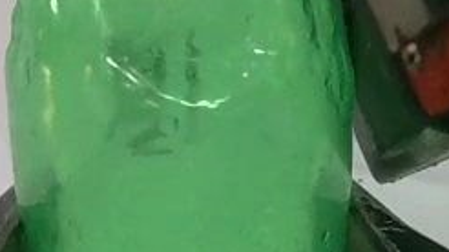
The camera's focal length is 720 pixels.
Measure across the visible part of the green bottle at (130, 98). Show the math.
Actual size ≈ 5.1 cm
Endpoints: (10, 98), (351, 98)
Size in pixels = 351 - 10 = 341 px
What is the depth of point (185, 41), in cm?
9.6
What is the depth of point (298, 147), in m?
0.101
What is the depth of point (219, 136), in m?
0.097
